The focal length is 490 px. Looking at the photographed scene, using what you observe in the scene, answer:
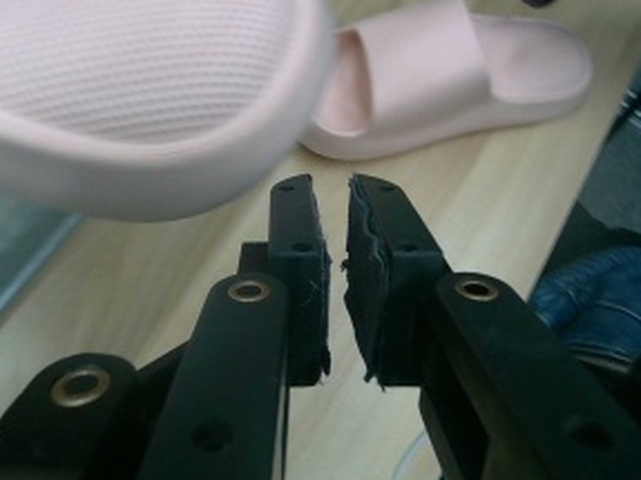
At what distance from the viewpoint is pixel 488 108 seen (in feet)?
1.190

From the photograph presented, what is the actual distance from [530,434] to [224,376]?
0.035 m

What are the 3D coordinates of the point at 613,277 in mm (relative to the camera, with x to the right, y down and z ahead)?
(230, 30, 391)

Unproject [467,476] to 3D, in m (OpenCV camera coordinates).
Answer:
(0.020, 0.033, 0.069)

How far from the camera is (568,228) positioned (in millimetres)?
448

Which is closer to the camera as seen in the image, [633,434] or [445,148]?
[633,434]

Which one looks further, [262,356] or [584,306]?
[584,306]

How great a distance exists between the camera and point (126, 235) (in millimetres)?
320

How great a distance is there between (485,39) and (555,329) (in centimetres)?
23.1

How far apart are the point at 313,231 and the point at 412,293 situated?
2.2cm

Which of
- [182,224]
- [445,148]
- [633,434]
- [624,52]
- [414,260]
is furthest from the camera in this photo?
[624,52]

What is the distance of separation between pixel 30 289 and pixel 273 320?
0.290 m

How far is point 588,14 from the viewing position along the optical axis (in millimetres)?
445

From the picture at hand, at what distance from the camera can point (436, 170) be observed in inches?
14.75

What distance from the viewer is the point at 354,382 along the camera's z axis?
1.049 feet

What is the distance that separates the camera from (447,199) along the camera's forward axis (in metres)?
0.369

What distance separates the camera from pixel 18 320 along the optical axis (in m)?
0.293
